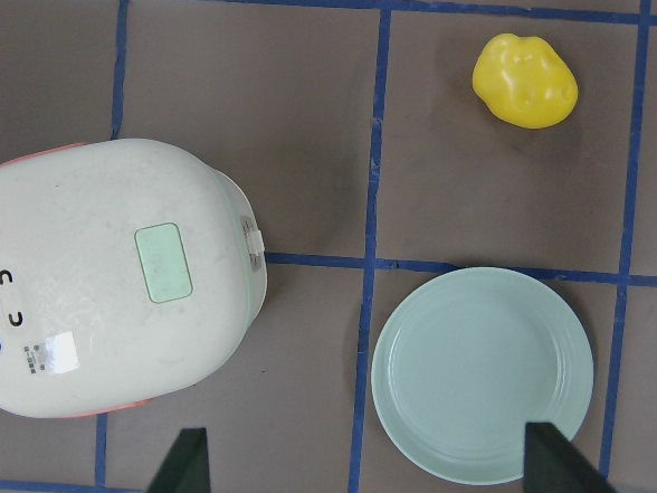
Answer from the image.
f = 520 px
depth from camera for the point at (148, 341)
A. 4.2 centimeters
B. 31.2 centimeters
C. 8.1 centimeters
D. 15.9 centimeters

B.

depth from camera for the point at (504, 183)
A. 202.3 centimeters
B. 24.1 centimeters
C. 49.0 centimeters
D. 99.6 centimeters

C.

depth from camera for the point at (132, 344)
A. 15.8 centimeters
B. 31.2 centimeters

B.

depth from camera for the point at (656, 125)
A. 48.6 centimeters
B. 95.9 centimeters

A.

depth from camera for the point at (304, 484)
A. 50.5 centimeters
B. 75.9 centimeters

A.

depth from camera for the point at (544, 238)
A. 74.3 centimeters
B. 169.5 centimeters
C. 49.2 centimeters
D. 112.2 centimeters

C.

